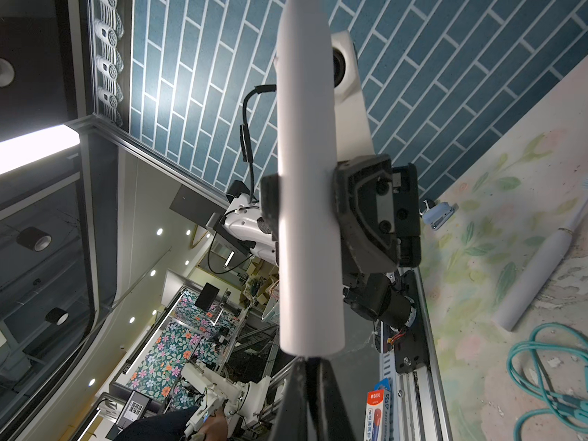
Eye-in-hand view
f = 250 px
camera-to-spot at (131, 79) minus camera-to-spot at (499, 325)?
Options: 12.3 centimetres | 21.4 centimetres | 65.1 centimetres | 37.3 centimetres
37.3 centimetres
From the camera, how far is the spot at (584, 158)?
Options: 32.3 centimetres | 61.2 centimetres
32.3 centimetres
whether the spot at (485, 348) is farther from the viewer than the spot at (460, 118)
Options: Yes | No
No
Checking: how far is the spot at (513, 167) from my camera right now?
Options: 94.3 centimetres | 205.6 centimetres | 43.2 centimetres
43.2 centimetres
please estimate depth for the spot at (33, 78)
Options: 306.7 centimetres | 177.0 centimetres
177.0 centimetres
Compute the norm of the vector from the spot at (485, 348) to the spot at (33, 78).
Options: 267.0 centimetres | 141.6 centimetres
267.0 centimetres
